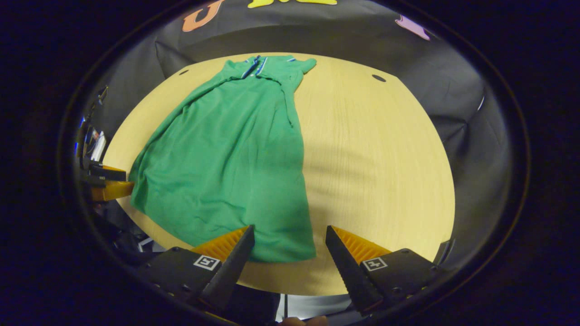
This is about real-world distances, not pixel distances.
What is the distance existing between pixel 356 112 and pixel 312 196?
205 millimetres

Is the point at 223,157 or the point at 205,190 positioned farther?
the point at 223,157

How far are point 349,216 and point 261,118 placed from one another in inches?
7.97

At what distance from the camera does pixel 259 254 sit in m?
0.126

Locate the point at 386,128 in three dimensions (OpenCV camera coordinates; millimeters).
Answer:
(185, -83, 227)

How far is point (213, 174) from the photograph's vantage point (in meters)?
0.168

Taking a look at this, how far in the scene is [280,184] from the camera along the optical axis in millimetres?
170

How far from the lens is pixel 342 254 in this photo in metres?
0.089

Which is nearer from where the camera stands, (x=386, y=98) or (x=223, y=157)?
(x=223, y=157)

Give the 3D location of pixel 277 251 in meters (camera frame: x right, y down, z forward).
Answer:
(-0.015, 0.102, 0.129)

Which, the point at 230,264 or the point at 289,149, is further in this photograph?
the point at 289,149

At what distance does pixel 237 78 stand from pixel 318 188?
349 mm

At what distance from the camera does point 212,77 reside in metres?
0.291

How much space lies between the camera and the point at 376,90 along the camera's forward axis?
30.1 centimetres

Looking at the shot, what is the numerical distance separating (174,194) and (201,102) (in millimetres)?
226

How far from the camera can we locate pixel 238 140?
7.76 inches

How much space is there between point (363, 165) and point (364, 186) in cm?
3.5

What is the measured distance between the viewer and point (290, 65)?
344mm

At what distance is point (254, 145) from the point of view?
0.636 feet

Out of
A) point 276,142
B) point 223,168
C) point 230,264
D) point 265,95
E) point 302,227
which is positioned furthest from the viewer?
point 265,95

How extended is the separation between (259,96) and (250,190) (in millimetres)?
201

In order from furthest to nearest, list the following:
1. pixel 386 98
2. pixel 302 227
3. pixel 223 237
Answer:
pixel 386 98 > pixel 302 227 > pixel 223 237

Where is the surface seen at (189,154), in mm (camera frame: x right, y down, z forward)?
(-155, -22, 181)
